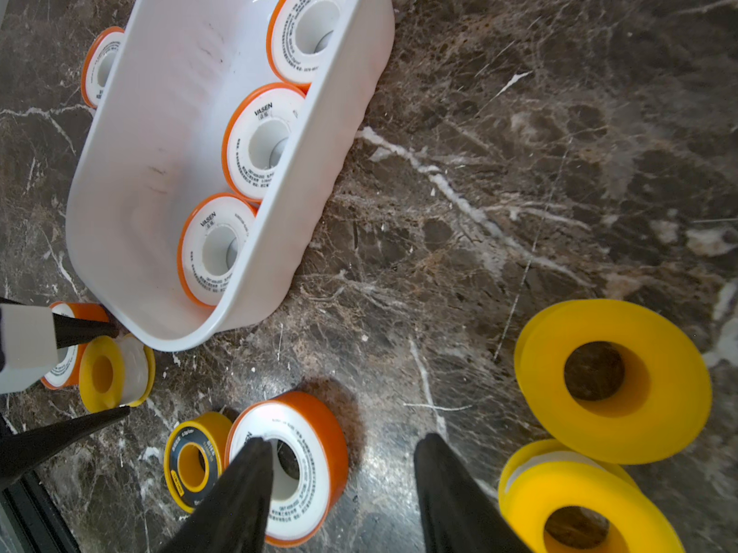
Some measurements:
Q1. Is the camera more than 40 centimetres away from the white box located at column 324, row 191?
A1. no

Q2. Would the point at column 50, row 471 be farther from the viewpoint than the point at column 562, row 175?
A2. yes

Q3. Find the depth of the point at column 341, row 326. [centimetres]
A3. approximately 19.2 centimetres

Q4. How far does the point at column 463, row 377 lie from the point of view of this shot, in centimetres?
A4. approximately 16.8 centimetres

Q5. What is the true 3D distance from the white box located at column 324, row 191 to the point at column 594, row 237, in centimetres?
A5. approximately 14.0 centimetres

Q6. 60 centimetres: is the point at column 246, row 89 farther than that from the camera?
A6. no

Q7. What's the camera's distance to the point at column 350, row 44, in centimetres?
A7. approximately 14.0 centimetres

